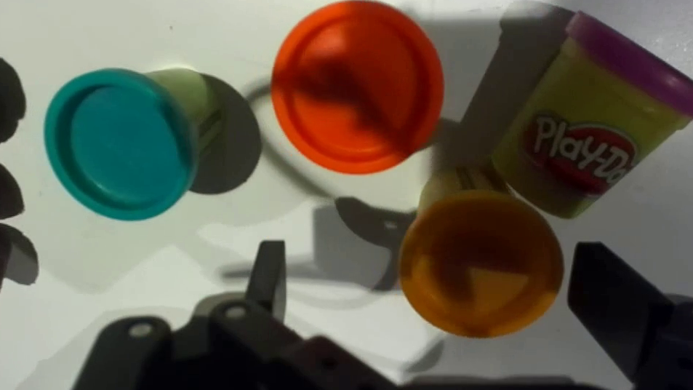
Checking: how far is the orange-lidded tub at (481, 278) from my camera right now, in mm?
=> approx. 177 mm
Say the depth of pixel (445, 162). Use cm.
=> approx. 21.6 cm
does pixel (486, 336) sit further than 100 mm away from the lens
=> yes
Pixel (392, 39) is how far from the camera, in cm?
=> approx. 15.2 cm
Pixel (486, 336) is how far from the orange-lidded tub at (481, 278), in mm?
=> approx. 20 mm
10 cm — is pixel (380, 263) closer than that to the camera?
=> no
